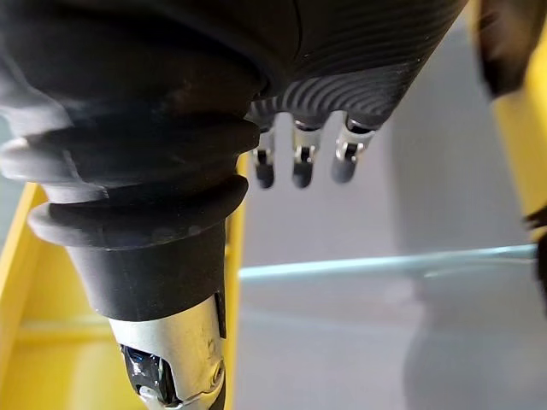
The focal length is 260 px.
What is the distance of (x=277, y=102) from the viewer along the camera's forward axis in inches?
4.12

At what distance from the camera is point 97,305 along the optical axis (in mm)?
106

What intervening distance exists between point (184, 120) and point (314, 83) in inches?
2.07

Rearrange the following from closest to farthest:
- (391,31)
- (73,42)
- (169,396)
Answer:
1. (73,42)
2. (391,31)
3. (169,396)

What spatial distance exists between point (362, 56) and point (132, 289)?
0.369 ft

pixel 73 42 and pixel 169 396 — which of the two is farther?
pixel 169 396

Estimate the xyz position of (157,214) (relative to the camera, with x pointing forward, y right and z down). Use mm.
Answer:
(75, -32, 0)

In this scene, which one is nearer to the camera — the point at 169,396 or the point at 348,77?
the point at 348,77

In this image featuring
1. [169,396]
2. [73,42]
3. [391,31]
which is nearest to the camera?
[73,42]

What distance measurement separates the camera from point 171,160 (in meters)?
0.065

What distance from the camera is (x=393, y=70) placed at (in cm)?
8.2

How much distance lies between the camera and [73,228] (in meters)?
0.075

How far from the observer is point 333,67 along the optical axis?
8.1cm

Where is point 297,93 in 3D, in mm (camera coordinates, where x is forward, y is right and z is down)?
(100, 12, -48)

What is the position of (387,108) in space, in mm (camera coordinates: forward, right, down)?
(101, 48, -43)

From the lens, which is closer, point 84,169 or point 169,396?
point 84,169

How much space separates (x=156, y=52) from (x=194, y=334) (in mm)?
129

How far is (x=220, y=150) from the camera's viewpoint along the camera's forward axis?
0.072 m

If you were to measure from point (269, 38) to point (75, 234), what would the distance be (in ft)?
0.248

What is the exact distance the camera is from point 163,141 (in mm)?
63

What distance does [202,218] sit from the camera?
0.081m

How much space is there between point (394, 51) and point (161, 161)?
7.2 centimetres

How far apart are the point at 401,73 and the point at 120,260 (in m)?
0.115
